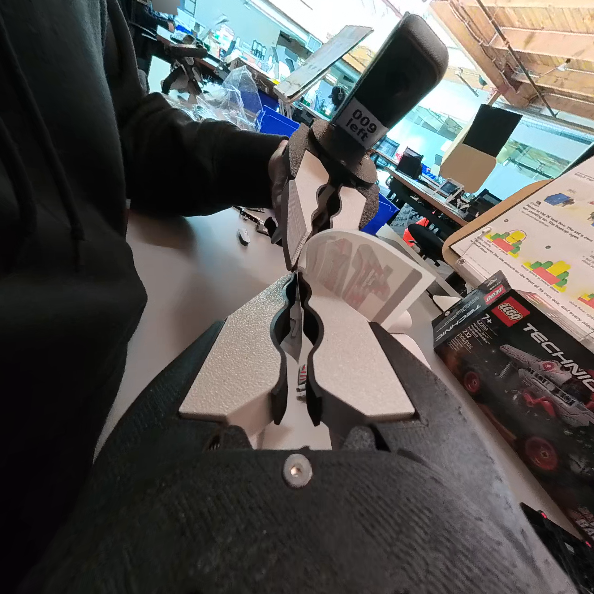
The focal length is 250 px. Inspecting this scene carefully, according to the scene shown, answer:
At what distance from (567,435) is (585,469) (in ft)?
0.105

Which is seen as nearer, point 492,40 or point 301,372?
point 301,372

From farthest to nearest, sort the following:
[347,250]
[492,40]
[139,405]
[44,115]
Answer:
[492,40] > [44,115] > [347,250] > [139,405]

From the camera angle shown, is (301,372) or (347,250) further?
(301,372)

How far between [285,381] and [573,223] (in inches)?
23.66

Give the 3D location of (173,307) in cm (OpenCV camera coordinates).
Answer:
(-12.1, 1.0, 24.4)

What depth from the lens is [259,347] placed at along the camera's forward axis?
0.273 feet

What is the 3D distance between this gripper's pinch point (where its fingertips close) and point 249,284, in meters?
0.179

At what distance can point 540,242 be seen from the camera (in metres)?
0.435

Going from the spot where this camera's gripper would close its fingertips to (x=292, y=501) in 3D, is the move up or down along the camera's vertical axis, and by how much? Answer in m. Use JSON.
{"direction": "down", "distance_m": 0.052}

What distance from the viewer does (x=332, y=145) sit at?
0.206 metres

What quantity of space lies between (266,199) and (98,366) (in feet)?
0.745

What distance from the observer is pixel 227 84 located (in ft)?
2.478

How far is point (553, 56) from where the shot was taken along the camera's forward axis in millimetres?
4262

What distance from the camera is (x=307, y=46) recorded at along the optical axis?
479.6 cm

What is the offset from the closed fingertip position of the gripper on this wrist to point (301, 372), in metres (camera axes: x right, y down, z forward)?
(0.005, 0.091, 0.102)

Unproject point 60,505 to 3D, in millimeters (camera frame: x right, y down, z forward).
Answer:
(-123, 108, 129)

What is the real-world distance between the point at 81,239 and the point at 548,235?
0.637m

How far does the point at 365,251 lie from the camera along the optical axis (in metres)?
0.101

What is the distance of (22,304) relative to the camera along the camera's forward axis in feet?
0.368

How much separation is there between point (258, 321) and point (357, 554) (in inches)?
2.69

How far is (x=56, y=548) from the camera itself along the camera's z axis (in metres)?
0.043

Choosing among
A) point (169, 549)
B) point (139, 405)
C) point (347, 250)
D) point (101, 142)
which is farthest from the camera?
point (101, 142)

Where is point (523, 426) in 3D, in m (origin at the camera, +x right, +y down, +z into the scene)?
(0.280, 0.160, 0.308)

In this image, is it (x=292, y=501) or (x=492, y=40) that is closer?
(x=292, y=501)

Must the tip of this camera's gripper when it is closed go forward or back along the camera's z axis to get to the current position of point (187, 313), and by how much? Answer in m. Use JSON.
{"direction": "forward", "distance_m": 0.094}

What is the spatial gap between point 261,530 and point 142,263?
11.27 inches
